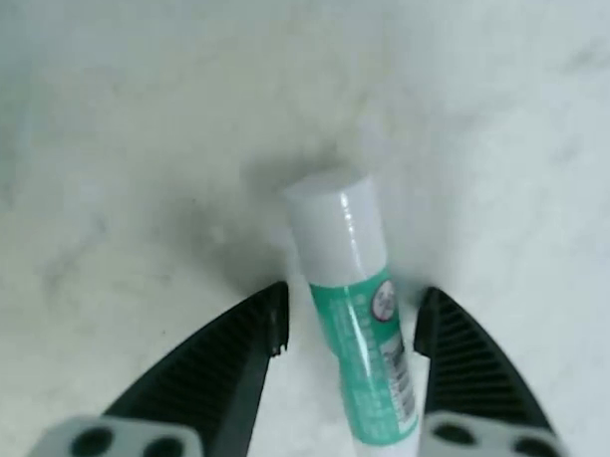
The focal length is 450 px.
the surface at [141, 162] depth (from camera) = 5 inches
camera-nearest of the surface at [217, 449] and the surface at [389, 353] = The surface at [217, 449]
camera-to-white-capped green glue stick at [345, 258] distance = 4 inches
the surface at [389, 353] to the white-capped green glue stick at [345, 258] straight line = 1 inch
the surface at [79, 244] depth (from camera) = 5 inches
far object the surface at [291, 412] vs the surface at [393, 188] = The surface at [291, 412]
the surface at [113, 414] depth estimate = 3 inches
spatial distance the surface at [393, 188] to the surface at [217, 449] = 3 inches
